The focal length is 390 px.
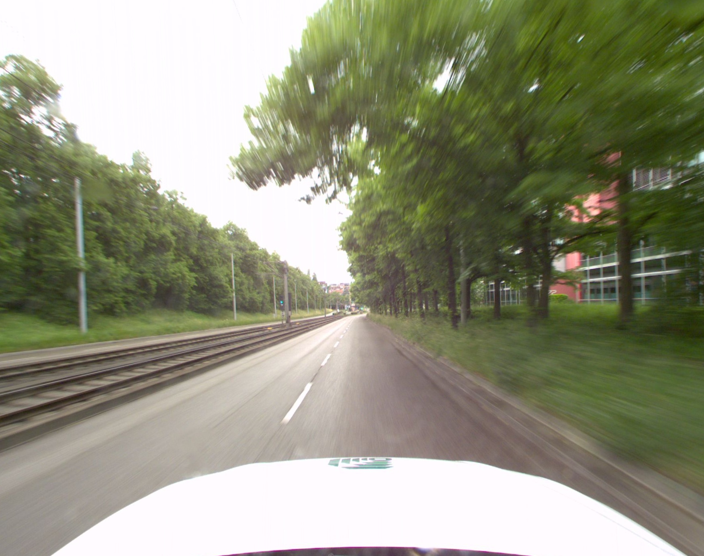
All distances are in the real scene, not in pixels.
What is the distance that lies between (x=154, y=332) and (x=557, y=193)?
35.5 meters

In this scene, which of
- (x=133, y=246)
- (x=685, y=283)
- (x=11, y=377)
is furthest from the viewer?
(x=133, y=246)

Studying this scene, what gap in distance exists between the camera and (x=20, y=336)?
21.5 m

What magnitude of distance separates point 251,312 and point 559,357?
247ft

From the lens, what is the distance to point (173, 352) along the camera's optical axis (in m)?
15.9

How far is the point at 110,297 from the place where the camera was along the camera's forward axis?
30662 mm

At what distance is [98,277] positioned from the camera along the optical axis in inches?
1321

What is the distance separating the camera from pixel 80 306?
89.0 ft

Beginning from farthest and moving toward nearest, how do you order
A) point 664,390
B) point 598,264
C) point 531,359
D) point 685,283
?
point 598,264, point 685,283, point 531,359, point 664,390

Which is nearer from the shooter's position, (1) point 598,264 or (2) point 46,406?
(2) point 46,406

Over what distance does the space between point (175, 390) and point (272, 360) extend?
15.8 feet

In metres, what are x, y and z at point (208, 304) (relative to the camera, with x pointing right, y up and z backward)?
(-20.55, -3.83, -55.63)

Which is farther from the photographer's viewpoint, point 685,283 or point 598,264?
point 598,264

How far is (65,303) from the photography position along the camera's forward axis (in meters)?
27.6

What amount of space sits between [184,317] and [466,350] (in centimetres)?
4274

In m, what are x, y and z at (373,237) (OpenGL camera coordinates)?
(0.79, 1.42, -14.14)

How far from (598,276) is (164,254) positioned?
47119 millimetres

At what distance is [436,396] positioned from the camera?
7042mm

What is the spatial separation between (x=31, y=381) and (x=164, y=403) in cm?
562

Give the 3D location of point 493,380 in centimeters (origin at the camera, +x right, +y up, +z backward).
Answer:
(251, -181, -679)

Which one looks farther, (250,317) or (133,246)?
(250,317)

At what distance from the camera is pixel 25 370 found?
1183cm

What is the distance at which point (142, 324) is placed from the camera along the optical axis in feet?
117
